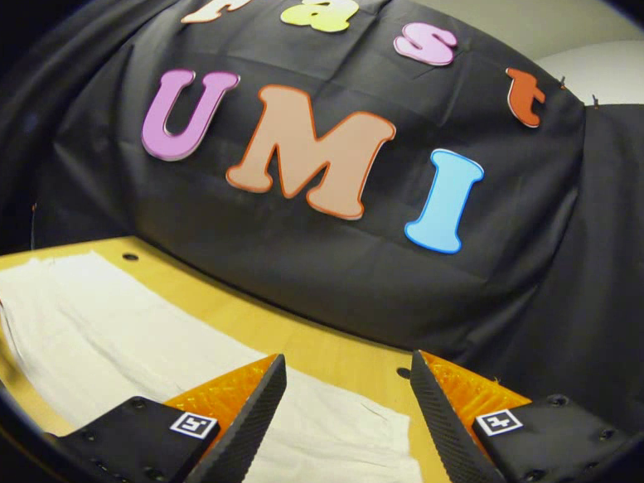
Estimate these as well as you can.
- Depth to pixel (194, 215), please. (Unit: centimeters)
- About 66.1 centimeters from the camera.
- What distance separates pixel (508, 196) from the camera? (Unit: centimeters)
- Looks like 61.3 centimeters.
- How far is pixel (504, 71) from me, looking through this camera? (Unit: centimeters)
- Roughly 54.5 centimeters.
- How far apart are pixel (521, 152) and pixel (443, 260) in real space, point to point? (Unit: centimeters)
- About 45.7 centimeters.
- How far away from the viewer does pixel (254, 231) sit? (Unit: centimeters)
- About 65.7 centimeters from the camera.
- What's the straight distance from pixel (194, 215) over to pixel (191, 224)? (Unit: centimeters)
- Somewhere around 3.1 centimeters.
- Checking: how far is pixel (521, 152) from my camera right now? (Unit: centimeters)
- I'd estimate 58.2 centimeters.
